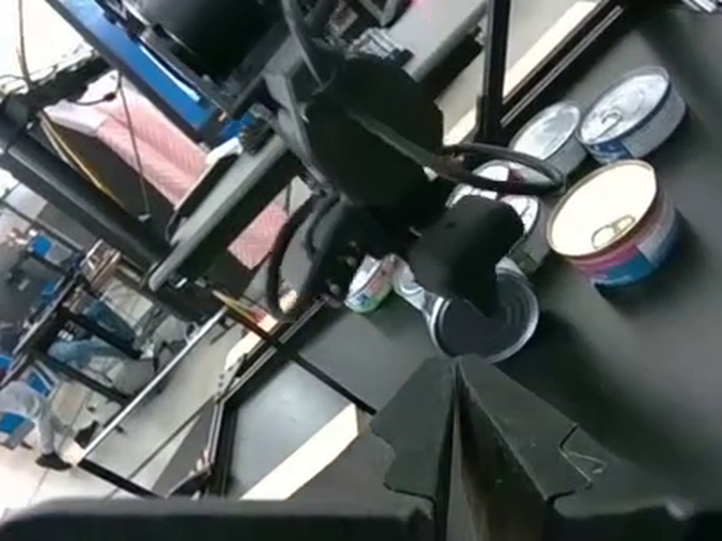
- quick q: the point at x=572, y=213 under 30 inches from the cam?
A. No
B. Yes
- B. Yes
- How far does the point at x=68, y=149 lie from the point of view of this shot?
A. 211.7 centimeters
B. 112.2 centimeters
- B. 112.2 centimeters
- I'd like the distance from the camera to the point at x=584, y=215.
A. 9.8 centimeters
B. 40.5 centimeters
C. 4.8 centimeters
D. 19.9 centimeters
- B. 40.5 centimeters
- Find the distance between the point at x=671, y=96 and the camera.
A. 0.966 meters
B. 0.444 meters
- B. 0.444 meters
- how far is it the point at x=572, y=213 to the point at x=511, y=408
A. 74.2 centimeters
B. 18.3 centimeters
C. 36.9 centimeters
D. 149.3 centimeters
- C. 36.9 centimeters
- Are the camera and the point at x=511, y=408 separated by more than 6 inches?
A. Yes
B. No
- B. No
